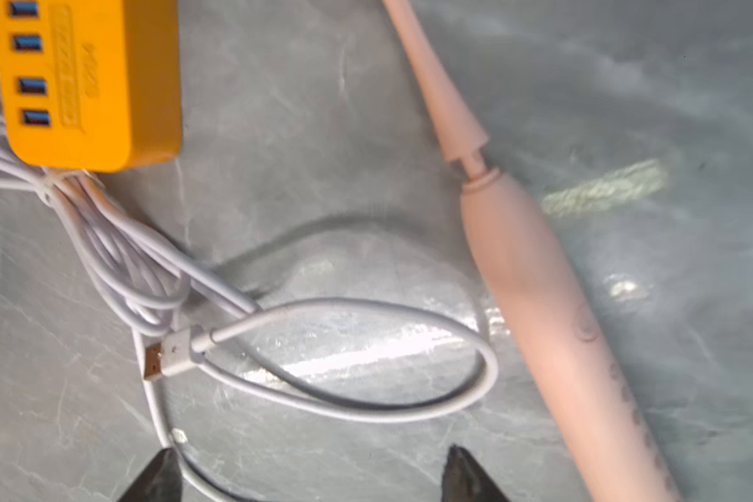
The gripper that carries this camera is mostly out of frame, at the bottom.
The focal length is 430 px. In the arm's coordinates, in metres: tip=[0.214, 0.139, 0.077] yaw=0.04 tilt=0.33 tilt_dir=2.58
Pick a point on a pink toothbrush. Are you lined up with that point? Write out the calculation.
Pink toothbrush: pixel (517, 251)
Going straight down, the gripper lands at: (369, 314)
Gap right in the image ≈ 0.044 m
Gap up in the image ≈ 0.034 m
Image right, in the arm's axes = (cos(yaw), sin(yaw)) = (cos(0.04), sin(0.04)) = (0.999, 0.040)
Image up, in the arm's axes = (-sin(yaw), cos(yaw)) = (-0.040, 0.999)
Move = gap right * image right + gap up * image up = 0.044 * (0.999, 0.040) + 0.034 * (-0.040, 0.999) = (0.043, 0.036) m
Goal = tip + move = (0.214, 0.139) + (0.043, 0.036) = (0.257, 0.175) m
Distance to move = sqrt(0.043^2 + 0.036^2) = 0.056 m
Lined up (within 0.02 m)? 0.056 >= 0.02, so no
